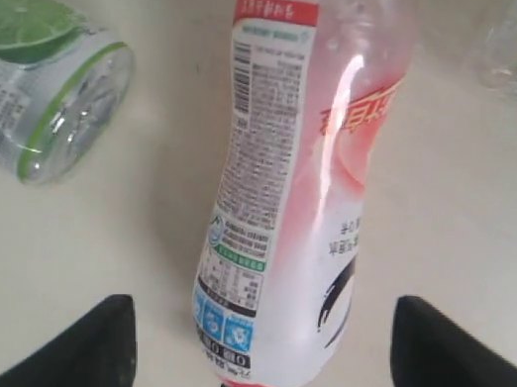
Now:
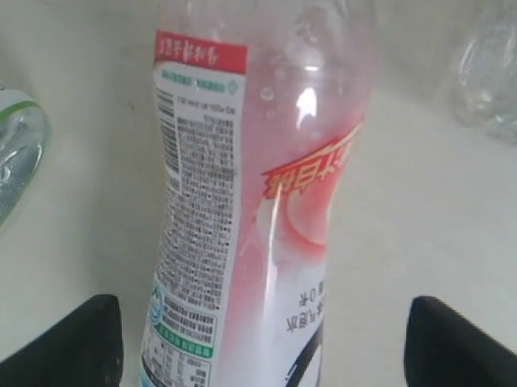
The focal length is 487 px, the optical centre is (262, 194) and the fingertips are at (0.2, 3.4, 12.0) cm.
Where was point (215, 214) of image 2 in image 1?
[277, 147]
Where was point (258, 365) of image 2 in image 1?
[303, 280]
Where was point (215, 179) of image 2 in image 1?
[280, 116]
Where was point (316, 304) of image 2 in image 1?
[353, 236]
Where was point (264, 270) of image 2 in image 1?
[314, 199]
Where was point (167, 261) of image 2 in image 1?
[230, 191]
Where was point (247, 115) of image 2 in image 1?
[313, 61]
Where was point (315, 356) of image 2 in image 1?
[349, 284]
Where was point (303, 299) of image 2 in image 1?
[344, 228]
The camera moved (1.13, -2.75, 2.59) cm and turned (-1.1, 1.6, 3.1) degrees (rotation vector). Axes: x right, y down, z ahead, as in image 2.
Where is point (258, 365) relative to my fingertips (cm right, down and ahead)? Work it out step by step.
Match in image 1: (303, 280)
Lens distortion: small
Corrected for the turn = (303, 280) rotated by (1.1, -1.6, -3.1) degrees = (294, 268)
Disparity in y = 268 - 365 = -97 px
Pixels from centre = 268 - 194 = 74 px
Depth = (focal length * move down - pixels from centre * move ahead) / disparity = (487 * (-2.75) - 74 * 2.59) / (-97) = (-1339.25 - 191.66) / (-97) = -1530.91 / (-97) = 15.8 cm
Right of the camera = (x - centre x) * depth / focal length = (258 - 262) * 15.8 / 487 = -0.1 cm
Down from the camera = (y - centre y) * depth / focal length = (365 - 194) * 15.8 / 487 = 5.5 cm
Offset = (right, down, depth) - fingertips = (-0.1, 5.5, 15.8) - (0.2, 3.4, 12.0) = (-0.3, 2.1, 3.8) cm
Is that point where the fingertips would close? no
